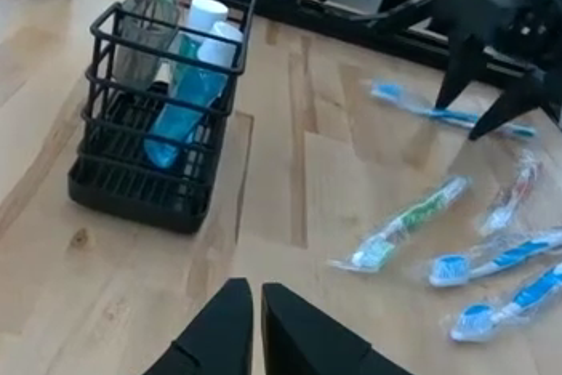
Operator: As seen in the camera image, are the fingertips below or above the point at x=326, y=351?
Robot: above
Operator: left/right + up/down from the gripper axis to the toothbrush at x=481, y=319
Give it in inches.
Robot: 5.3 to the right, 3.7 down
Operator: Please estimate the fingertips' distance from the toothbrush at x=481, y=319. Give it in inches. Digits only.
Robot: 8.6
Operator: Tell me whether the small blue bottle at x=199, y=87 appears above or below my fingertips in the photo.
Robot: above
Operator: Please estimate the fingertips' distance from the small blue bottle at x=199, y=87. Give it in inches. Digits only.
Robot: 7.6
